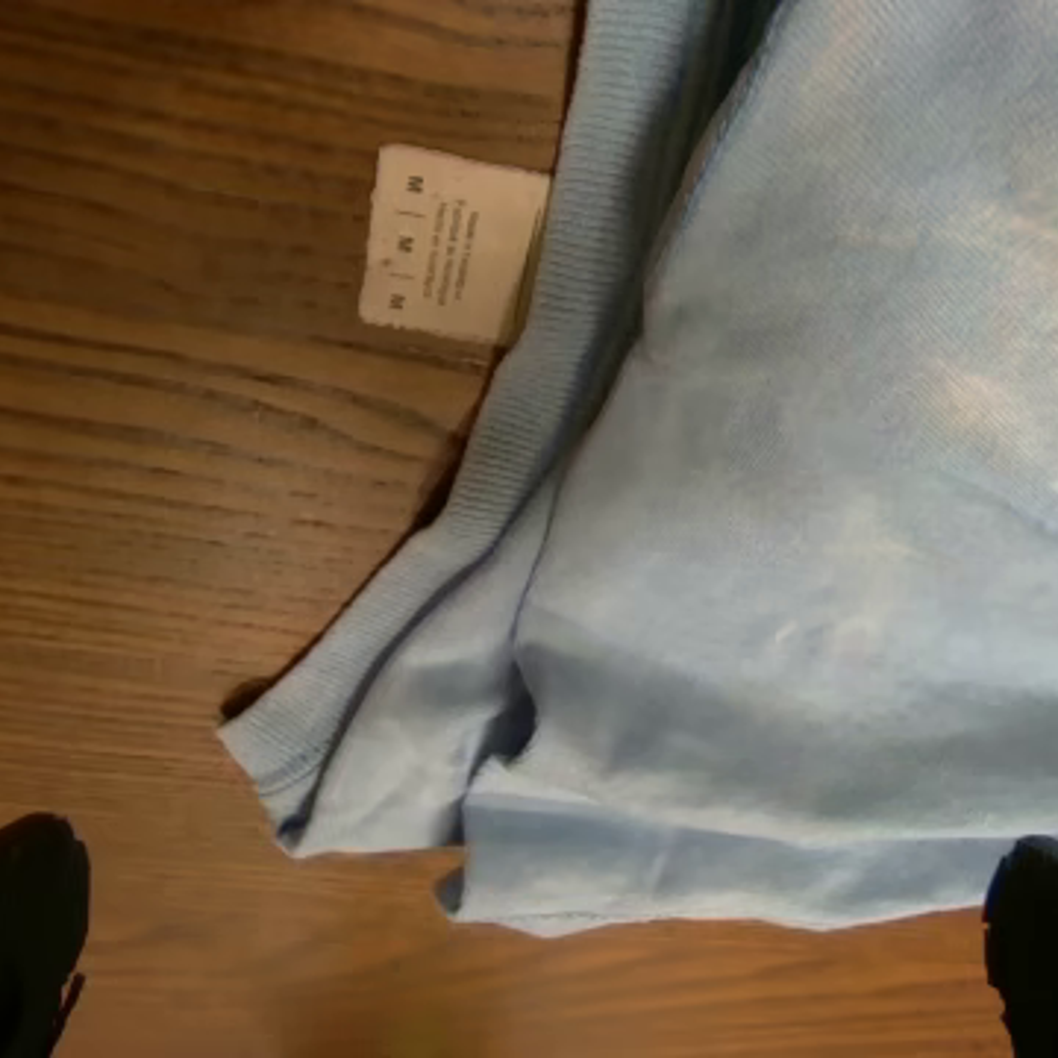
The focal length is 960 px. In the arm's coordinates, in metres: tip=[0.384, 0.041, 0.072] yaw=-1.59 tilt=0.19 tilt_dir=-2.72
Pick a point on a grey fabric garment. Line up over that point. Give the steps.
Grey fabric garment: pixel (983, 562)
Where the gripper would land: (502, 451)
Error right in the image ≈ 0.093 m
Error up in the image ≈ -0.029 m
Image right, in the arm's axes = (cos(yaw), sin(yaw)) = (cos(-1.59), sin(-1.59)) = (-0.019, -1.000)
Image up, in the arm's axes = (-sin(yaw), cos(yaw)) = (1.000, -0.019)
Move = error right × image right + error up × image up = 0.093 × (-0.019, -1.000) + (-0.029) × (1.000, -0.019) = (-0.031, -0.092) m
Goal = tip + move = (0.384, 0.041) + (-0.031, -0.092) = (0.353, -0.051) m
Length of the move = √((-0.031)² + (-0.092)²) = 0.097 m
Lined up already (within 0.02 m)? 0.097 ≥ 0.02, so no
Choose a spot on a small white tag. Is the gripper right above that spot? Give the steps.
Small white tag: pixel (459, 207)
Where the gripper would land: (502, 451)
Error right in the image ≈ -0.006 m
Error up in the image ≈ 0.041 m
Image right, in the arm's axes = (cos(yaw), sin(yaw)) = (cos(-1.59), sin(-1.59)) = (-0.019, -1.000)
Image up, in the arm's axes = (-sin(yaw), cos(yaw)) = (1.000, -0.019)
Move = error right × image right + error up × image up = -0.006 × (-0.019, -1.000) + 0.041 × (1.000, -0.019) = (0.041, 0.005) m
Goal = tip + move = (0.384, 0.041) + (0.041, 0.005) = (0.425, 0.046) m
Length of the move = √(0.041² + 0.005²) = 0.041 m
Lined up (within 0.02 m)? 0.041 ≥ 0.02, so no
